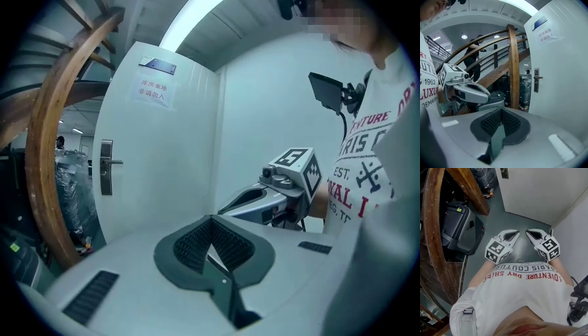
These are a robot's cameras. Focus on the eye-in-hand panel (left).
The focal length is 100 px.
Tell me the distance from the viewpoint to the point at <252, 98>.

It's about 63.7 cm away.

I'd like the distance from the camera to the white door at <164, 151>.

It's roughly 65.3 cm from the lens.

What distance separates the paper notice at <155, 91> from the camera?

Looks like 55.4 cm.

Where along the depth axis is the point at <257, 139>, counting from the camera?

Roughly 62.9 cm.

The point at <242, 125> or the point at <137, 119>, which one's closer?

The point at <137, 119> is closer to the camera.

